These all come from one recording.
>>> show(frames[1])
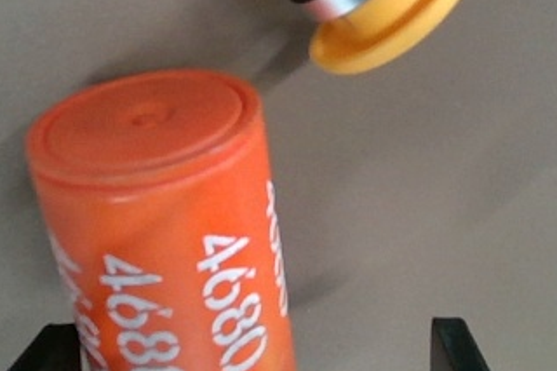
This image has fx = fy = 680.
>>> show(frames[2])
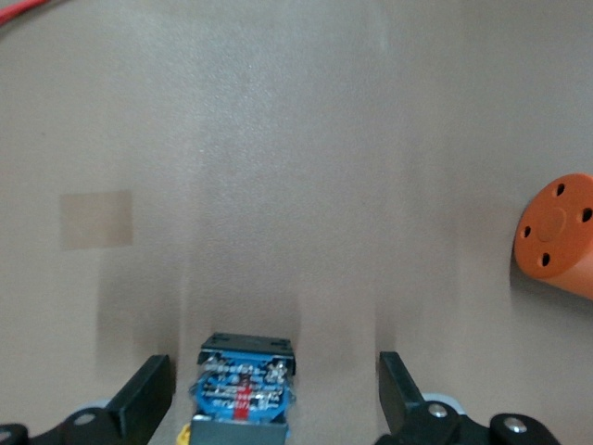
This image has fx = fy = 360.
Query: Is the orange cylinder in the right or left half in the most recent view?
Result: right
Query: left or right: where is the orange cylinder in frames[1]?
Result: left
